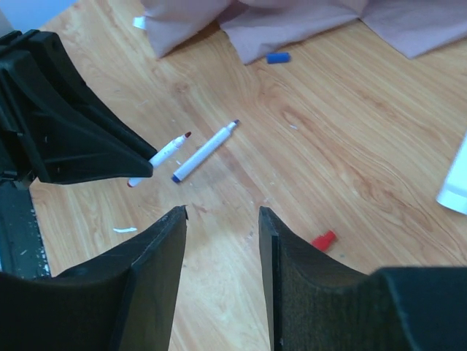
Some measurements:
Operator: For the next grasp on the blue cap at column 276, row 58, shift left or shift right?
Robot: To bring the tool in line with the blue cap at column 276, row 58, nudge it right.
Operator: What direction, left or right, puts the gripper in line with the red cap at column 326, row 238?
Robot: The side of the gripper that the red cap at column 326, row 238 is on is the right.
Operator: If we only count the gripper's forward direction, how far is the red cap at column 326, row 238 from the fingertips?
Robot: Along where the gripper points, the separation between its tips and the red cap at column 326, row 238 is 0.069 m.
